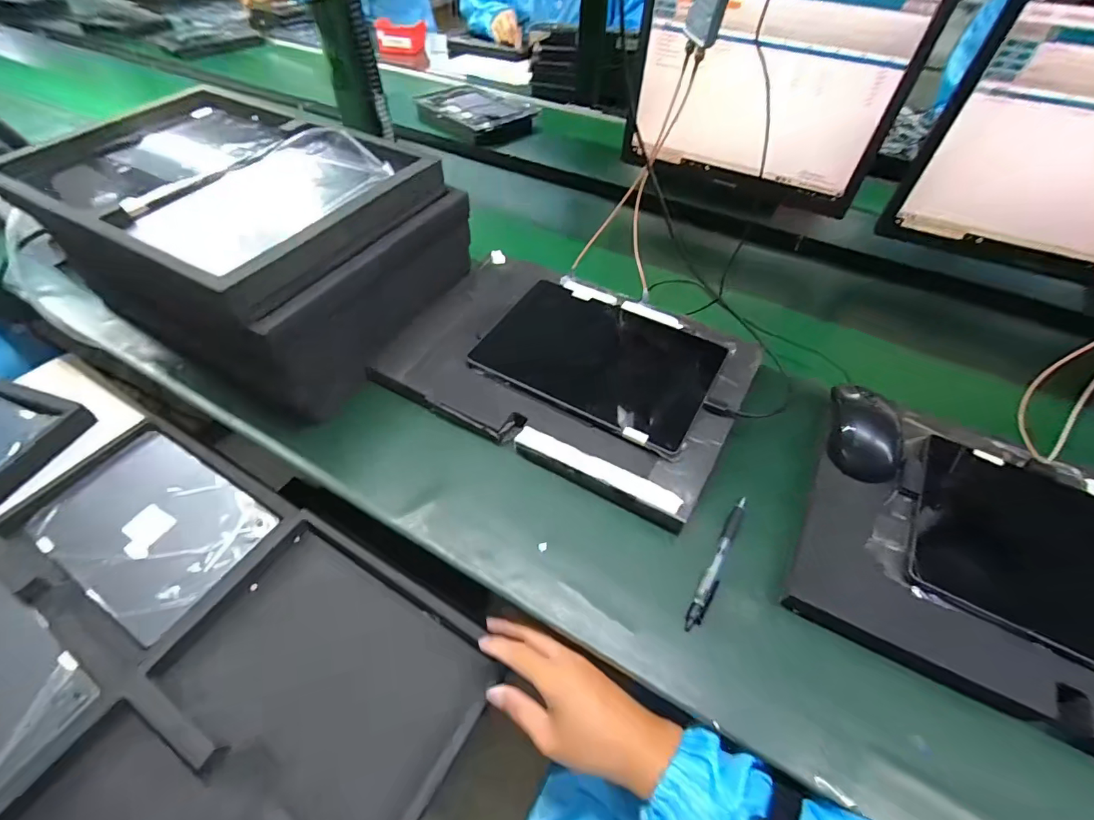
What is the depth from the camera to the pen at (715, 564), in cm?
43.4
